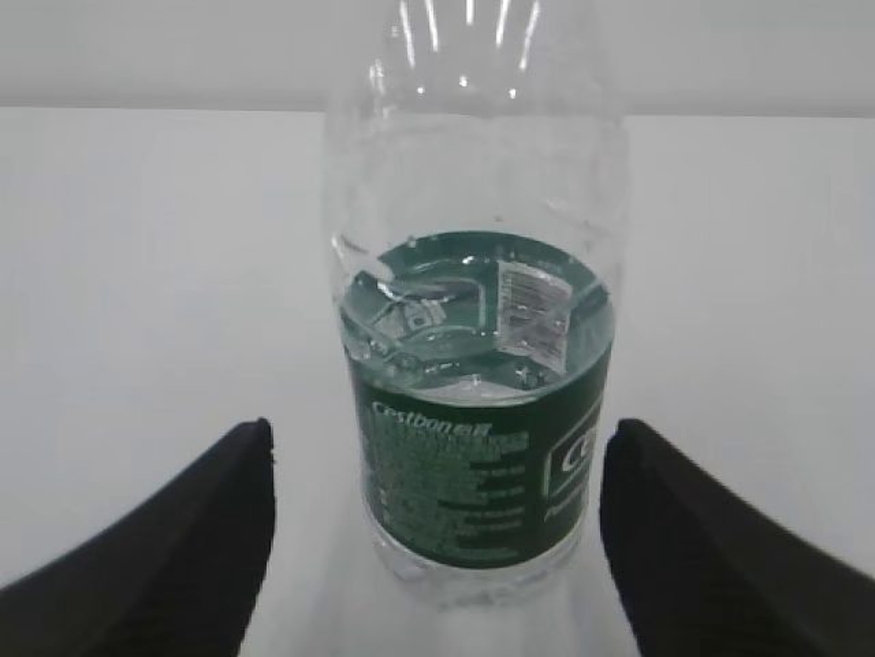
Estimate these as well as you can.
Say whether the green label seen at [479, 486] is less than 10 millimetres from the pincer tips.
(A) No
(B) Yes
A
